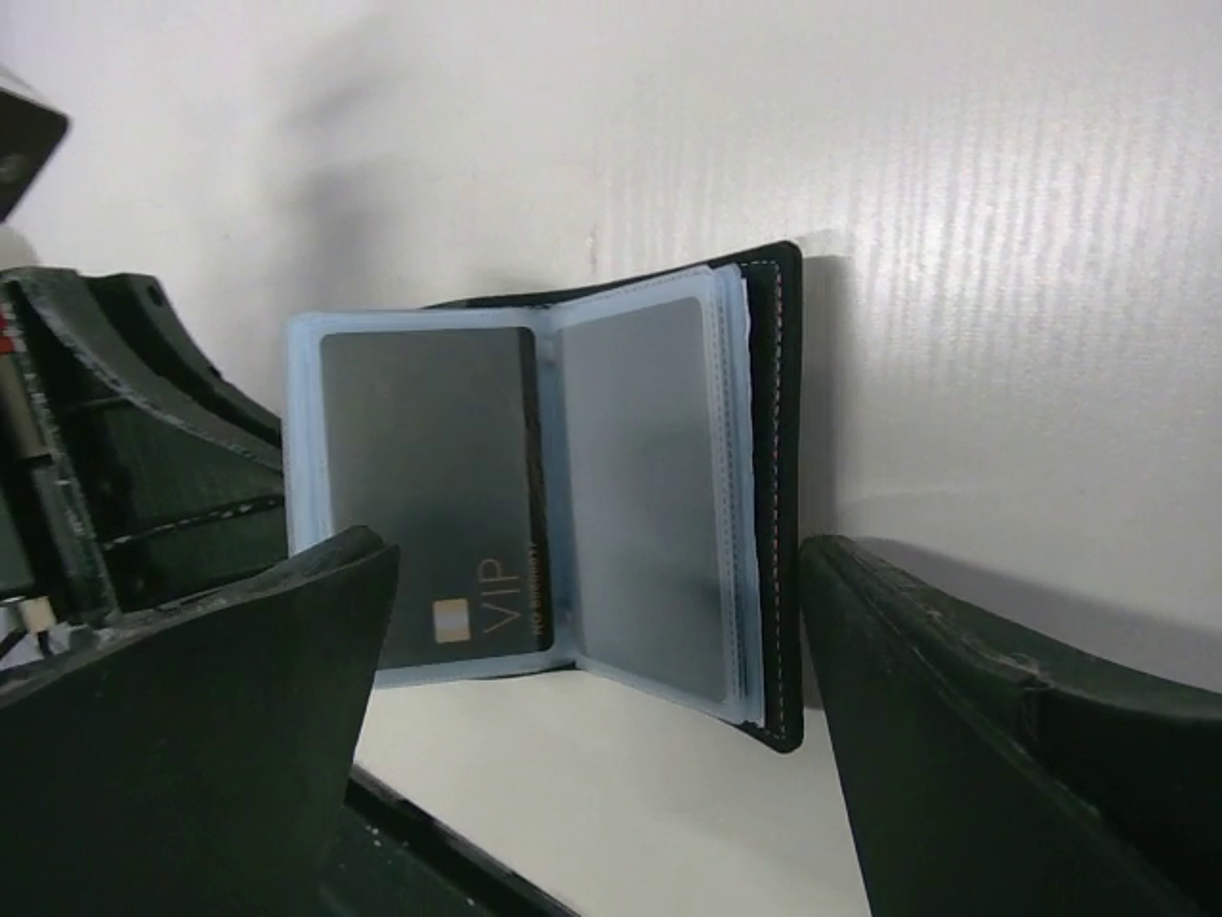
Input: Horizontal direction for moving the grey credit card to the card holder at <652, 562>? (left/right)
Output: right
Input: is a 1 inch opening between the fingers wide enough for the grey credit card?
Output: no
